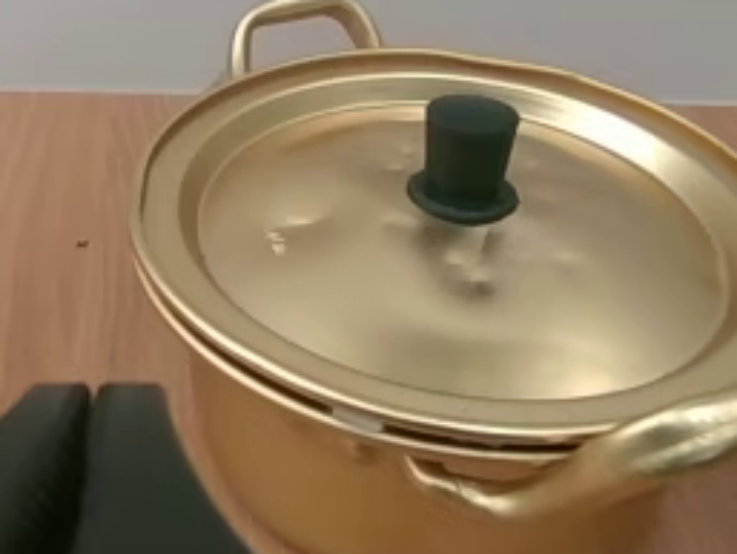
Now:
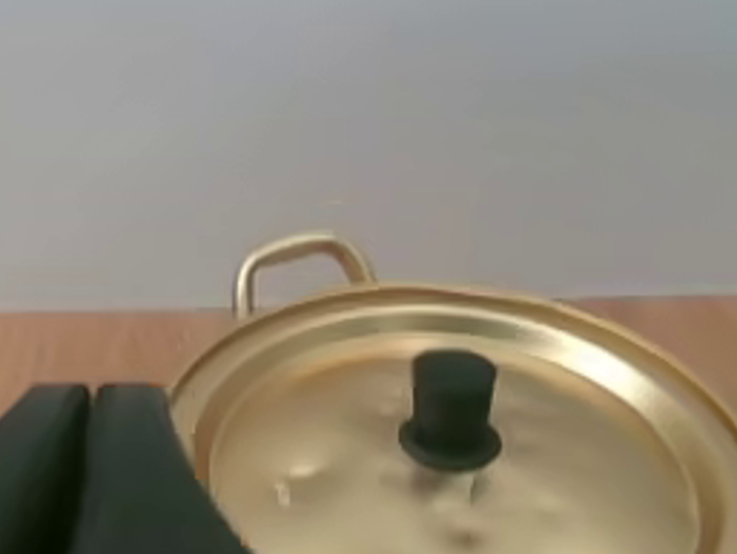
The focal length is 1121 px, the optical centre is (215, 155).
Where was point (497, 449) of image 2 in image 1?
[513, 204]
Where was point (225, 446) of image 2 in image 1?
[213, 199]
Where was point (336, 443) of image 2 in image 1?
[338, 195]
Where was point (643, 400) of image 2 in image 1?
[669, 171]
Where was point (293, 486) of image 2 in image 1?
[289, 235]
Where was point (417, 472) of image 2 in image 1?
[426, 223]
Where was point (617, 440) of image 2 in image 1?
[641, 207]
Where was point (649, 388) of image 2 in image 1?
[677, 159]
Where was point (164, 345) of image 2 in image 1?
[150, 130]
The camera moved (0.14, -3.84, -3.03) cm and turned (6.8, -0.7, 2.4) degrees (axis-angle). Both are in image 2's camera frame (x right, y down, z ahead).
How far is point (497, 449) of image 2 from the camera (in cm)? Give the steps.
In image 1: (513, 204)
Lens distortion: small
Without the rotation = (513, 204) rotated by (-6.8, 0.7, -2.4) degrees = (536, 326)
Parallax in y = 326 - 449 = -123 px
Pixels from centre = 326 - 155 = 171 px
Depth = (focal length * move down - pixels from centre * move ahead) / parallax = (1121 * (-3.84) - 171 * (-3.03)) / (-123) = (-4304.64 - (-518.13)) / (-123) = -3786.51 / (-123) = 30.8 cm
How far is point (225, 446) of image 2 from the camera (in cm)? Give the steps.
In image 1: (213, 199)
Lens distortion: small
Without the rotation = (213, 199) rotated by (-6.8, 0.7, -2.4) degrees = (231, 333)
Parallax in y = 333 - 446 = -113 px
Pixels from centre = 333 - 155 = 178 px
Depth = (focal length * move down - pixels from centre * move ahead) / parallax = (1121 * (-3.84) - 178 * (-3.03)) / (-113) = (-4304.64 - (-539.34)) / (-113) = -3765.3 / (-113) = 33.3 cm
